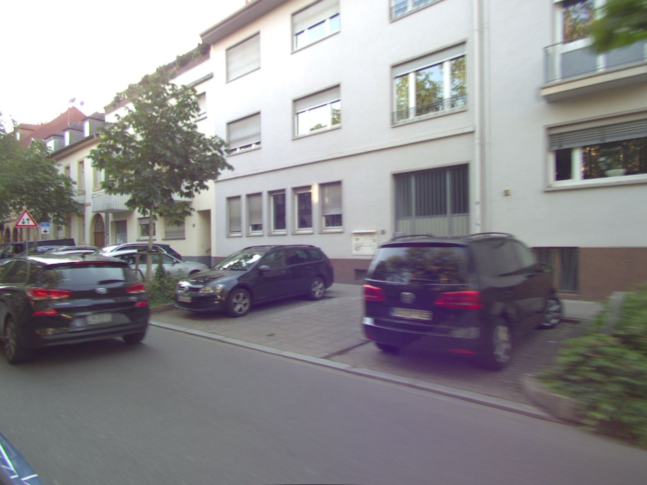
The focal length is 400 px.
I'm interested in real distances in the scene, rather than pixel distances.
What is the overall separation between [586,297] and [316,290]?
246 inches

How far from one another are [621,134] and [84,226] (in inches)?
1204

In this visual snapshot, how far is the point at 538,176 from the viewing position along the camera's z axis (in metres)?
9.70

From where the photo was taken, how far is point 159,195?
9.83 meters

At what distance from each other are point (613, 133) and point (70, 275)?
1062 centimetres

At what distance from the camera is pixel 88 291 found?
515cm

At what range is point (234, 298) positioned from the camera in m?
8.53

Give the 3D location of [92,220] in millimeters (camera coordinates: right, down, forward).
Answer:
(-16010, -1447, 27672)

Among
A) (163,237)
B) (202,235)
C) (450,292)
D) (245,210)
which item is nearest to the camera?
(450,292)

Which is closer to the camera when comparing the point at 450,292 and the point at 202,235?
the point at 450,292

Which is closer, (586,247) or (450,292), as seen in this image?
(450,292)

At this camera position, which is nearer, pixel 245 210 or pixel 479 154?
pixel 479 154

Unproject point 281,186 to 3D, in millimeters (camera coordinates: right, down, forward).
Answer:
(-1640, -2075, 15487)

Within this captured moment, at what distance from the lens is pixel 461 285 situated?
175 inches

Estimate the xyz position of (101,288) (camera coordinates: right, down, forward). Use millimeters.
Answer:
(-2893, 588, 5203)

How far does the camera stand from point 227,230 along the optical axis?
58.5 ft

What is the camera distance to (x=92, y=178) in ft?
90.3

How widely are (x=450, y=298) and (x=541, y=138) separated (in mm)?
7013

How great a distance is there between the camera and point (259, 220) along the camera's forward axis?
54.1ft

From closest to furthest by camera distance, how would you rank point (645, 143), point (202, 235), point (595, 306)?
point (595, 306) < point (645, 143) < point (202, 235)

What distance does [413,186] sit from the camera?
13754mm

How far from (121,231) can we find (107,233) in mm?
1195

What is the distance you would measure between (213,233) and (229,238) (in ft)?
4.03
